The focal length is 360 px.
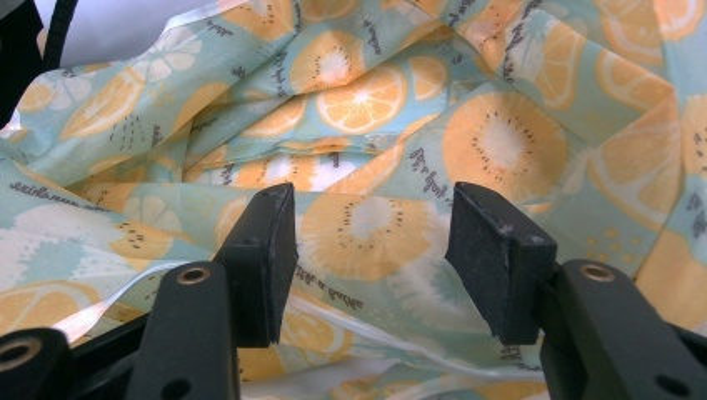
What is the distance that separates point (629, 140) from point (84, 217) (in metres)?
0.17

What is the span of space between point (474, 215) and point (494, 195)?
0.01 metres

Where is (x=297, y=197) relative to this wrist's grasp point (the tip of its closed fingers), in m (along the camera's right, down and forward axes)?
(-0.030, -0.010, 0.031)

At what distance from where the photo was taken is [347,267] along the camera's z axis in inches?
4.80

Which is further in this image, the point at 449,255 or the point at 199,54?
the point at 199,54

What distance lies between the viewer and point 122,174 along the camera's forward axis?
192 mm

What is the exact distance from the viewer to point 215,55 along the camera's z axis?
20.4cm

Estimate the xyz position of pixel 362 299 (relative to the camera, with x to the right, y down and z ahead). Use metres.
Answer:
(0.004, 0.032, 0.119)

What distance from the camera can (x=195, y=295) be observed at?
0.07m

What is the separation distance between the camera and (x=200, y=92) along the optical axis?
19.8 centimetres

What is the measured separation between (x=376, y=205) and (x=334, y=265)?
2.7 cm

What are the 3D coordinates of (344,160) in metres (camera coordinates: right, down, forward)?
(-0.004, -0.020, 0.185)

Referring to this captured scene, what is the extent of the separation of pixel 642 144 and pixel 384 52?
0.473ft

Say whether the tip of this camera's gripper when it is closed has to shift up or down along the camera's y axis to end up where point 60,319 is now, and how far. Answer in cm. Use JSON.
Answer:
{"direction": "down", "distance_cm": 2.5}

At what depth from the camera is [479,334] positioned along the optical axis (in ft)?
0.36

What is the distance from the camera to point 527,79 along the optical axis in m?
0.13

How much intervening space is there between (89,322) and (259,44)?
0.17 meters

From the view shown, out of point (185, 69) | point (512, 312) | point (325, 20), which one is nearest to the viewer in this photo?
point (512, 312)

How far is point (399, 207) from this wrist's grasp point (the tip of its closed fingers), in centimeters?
2.2

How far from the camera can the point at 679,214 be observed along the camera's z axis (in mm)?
87

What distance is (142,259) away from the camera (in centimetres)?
11.8

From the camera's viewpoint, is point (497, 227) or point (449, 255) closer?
point (497, 227)

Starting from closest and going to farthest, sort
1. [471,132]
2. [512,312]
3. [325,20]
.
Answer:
[512,312] < [471,132] < [325,20]

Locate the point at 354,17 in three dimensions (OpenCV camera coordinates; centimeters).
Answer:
(0.1, -10.9, 21.5)

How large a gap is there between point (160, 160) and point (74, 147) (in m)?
0.04

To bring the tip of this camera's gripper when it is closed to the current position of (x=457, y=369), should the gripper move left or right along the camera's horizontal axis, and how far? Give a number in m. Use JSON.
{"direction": "right", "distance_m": 0.020}

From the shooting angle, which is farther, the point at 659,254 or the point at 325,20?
the point at 325,20
